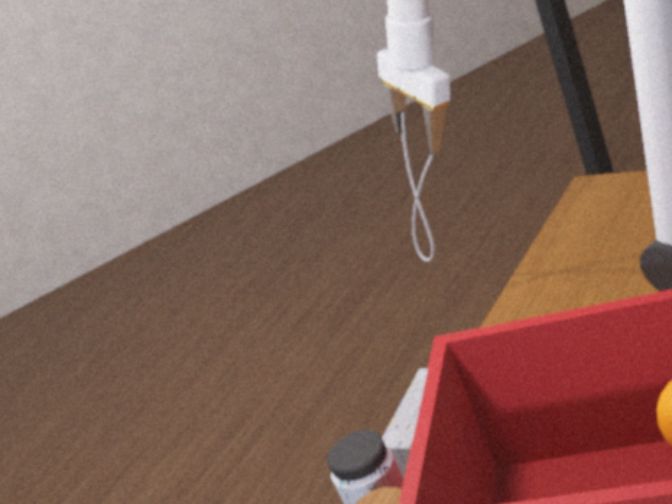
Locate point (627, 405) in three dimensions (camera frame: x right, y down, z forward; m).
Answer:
(0.289, 0.152, 0.974)

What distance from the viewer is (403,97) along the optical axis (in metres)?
1.294

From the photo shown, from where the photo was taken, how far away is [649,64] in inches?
35.36

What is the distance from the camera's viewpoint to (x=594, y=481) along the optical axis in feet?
3.208

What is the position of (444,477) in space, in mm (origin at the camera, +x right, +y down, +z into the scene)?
(96, 200, 884)

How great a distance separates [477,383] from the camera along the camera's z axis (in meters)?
0.999

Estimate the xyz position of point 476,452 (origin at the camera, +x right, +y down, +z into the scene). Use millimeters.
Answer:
(140, 201, 994)

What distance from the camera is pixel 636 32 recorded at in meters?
0.889

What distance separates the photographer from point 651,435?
987 millimetres

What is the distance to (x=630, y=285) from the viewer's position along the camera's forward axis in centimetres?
124.7

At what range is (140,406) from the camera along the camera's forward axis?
9.300ft

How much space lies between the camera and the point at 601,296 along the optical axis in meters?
1.250
